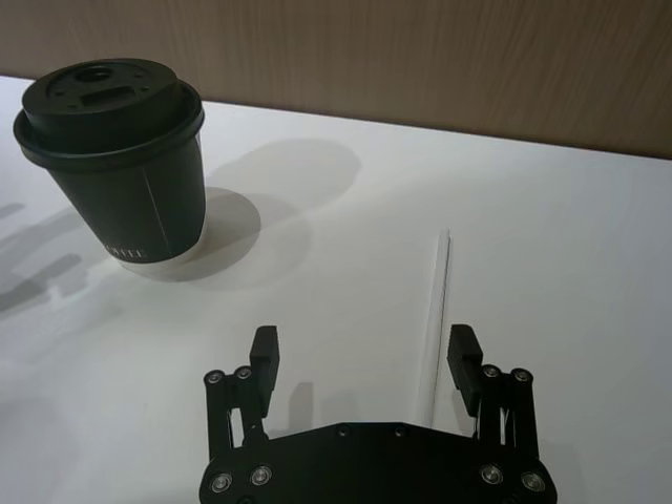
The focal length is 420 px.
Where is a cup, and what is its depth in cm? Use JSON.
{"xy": [117, 168], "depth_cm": 19.3}
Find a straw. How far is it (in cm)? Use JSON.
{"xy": [435, 315], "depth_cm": 24.7}
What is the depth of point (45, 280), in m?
0.257
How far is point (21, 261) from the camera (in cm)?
26.6
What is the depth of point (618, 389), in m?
0.217
